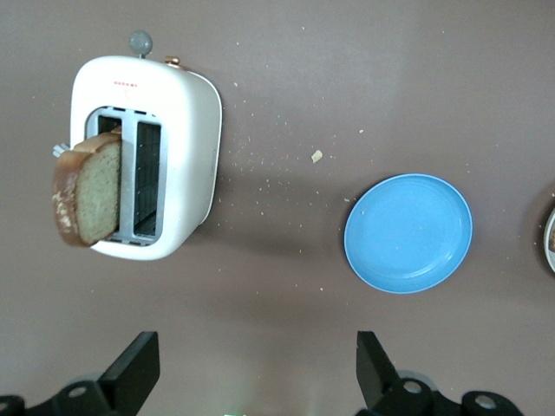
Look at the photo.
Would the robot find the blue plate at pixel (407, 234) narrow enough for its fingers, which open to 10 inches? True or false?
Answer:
True.
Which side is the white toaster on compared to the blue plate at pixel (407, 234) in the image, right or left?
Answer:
Left.
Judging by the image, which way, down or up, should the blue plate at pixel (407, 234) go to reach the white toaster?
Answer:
Up.
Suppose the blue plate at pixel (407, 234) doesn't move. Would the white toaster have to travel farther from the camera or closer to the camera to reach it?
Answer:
Farther.
